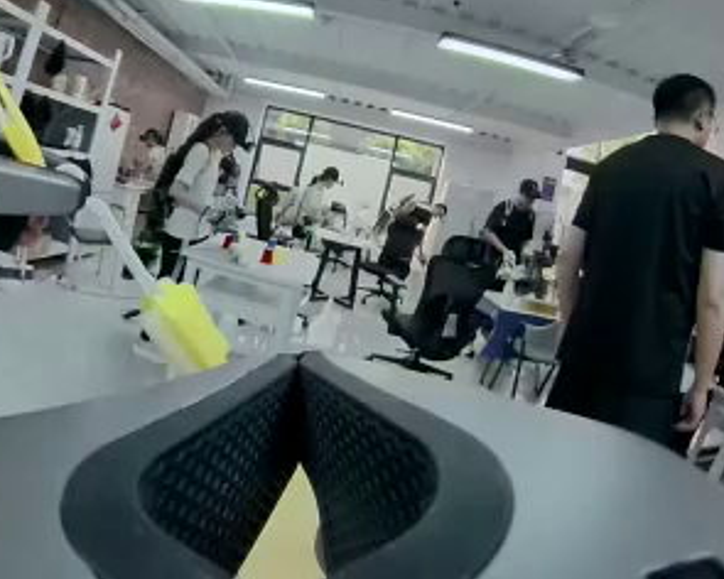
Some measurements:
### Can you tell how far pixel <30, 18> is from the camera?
1.31 m from the camera.

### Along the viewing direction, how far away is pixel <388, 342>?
3.47 m or so.

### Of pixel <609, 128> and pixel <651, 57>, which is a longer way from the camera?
Pixel <609, 128>, it's more distant.

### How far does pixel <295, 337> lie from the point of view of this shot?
Looks like 3.08 m.

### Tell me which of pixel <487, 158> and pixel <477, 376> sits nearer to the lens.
Pixel <477, 376> is closest.

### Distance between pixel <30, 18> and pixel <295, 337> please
Roughly 2.99 m in a straight line.

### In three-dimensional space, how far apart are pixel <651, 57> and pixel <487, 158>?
Close to 2.84 m.

